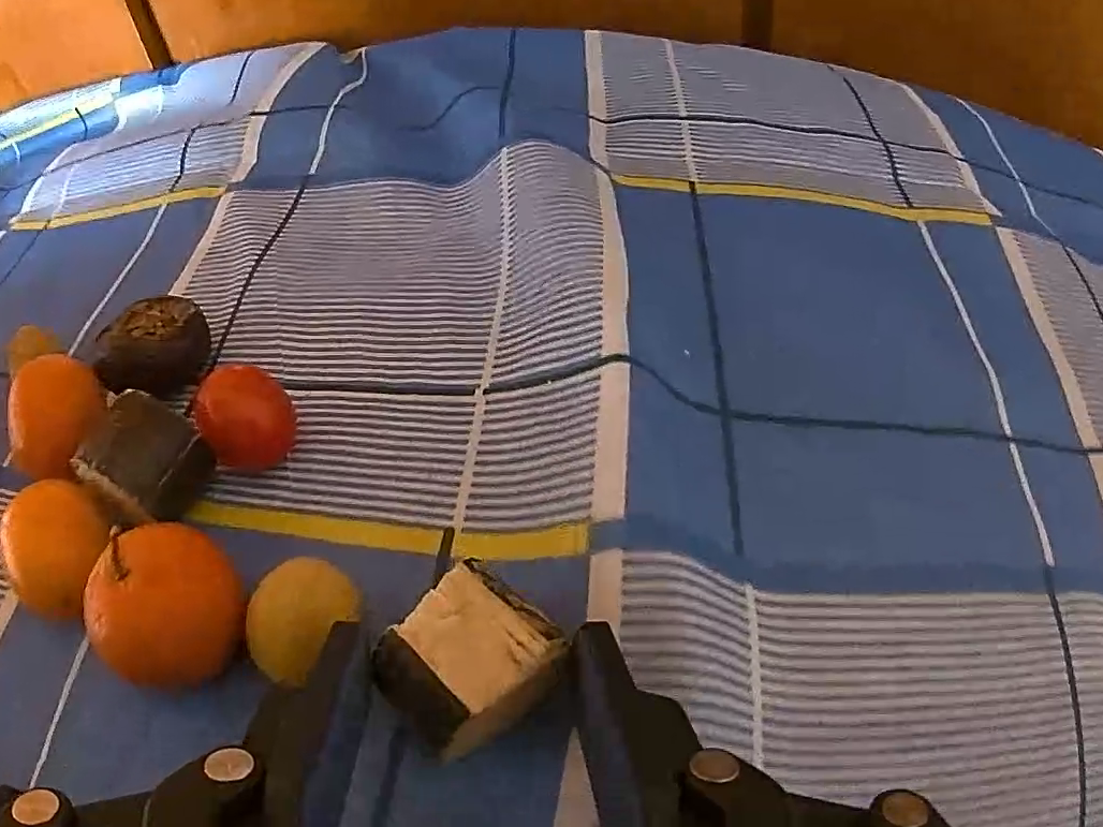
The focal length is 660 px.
In this image, which is closer: the red tomato or the yellow fruit located at (300,597)? Answer: yellow fruit
Please determine how far apart the red tomato located at (241,409) and the yellow fruit located at (300,597) are. Answer in cm. Digits only. Answer: 5.7
Before I do anything, I need to know how wide the red tomato is. Answer in cm. Digits only. Answer: 2.4
